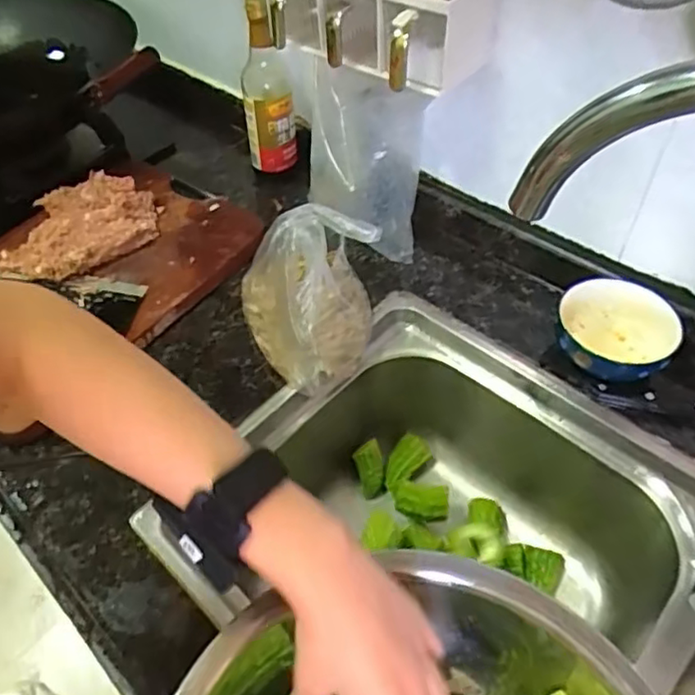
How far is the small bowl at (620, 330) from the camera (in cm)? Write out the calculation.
Opposite edges: (557, 330), (683, 330)
Physical size ≈ 12.4 cm
Size in the image = 683 - 557 = 126 px
Focal length ≈ 640 px
Distance from the camera = focal length * physical size / size in the image = 640 * 12.4 / 126 = 63.0 cm
